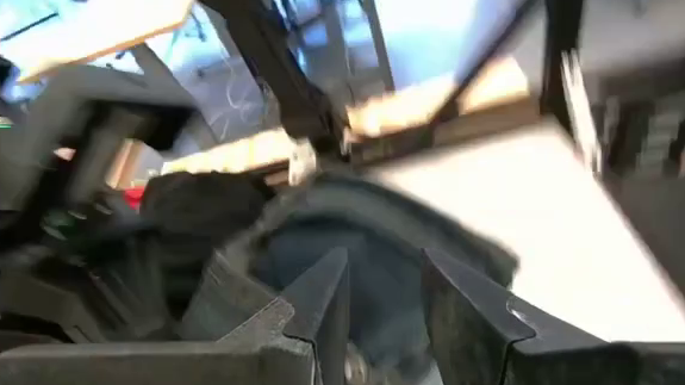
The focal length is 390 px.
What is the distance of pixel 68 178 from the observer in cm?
15.7

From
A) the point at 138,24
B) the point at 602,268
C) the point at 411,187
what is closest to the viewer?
the point at 602,268

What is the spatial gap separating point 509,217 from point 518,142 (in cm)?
16.6

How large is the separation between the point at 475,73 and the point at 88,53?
1.471 metres

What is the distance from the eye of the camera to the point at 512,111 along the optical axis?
0.681 m

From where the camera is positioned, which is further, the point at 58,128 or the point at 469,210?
the point at 469,210

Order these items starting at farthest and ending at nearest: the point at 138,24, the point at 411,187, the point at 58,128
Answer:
the point at 138,24
the point at 411,187
the point at 58,128

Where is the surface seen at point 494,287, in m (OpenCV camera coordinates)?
(0.031, 0.019, 0.077)

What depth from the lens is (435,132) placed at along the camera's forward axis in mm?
706

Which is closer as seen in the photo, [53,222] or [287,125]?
[53,222]

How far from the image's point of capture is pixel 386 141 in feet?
2.372

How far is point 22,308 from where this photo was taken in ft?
0.483

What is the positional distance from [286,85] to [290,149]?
27.0 cm

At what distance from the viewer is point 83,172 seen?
0.522 feet

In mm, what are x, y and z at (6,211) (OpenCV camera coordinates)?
(-126, 7, 144)

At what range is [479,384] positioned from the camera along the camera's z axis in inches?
2.67

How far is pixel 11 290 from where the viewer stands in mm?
147

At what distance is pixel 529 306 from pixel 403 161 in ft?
2.085

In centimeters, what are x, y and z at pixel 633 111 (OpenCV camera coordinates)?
(45.8, -12.8, 59.7)

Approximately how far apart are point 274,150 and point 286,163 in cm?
5.9

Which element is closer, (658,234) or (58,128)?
(58,128)

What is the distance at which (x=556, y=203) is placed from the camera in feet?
1.784
